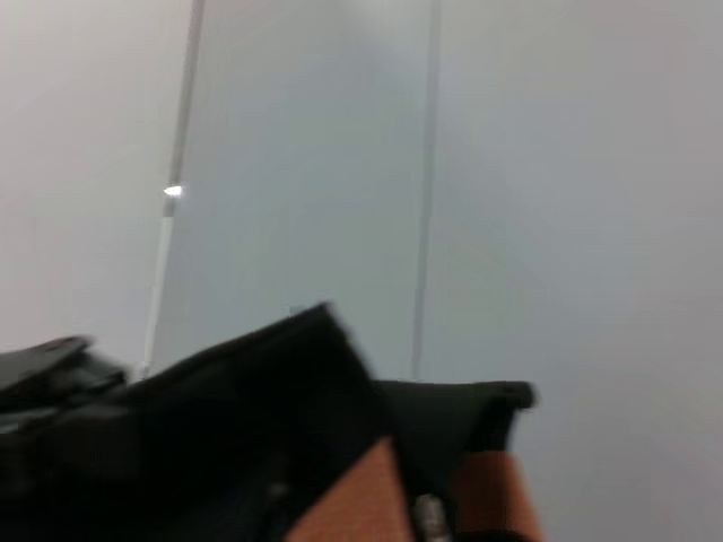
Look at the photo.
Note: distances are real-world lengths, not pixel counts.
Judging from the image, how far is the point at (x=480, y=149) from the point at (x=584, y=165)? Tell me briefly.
Looks like 104 mm.

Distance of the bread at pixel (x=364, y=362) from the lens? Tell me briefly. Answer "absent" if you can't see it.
absent

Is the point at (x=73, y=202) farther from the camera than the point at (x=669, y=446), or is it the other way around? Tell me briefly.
I'd go with the point at (x=73, y=202).

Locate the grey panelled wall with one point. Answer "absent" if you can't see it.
(x=542, y=169)

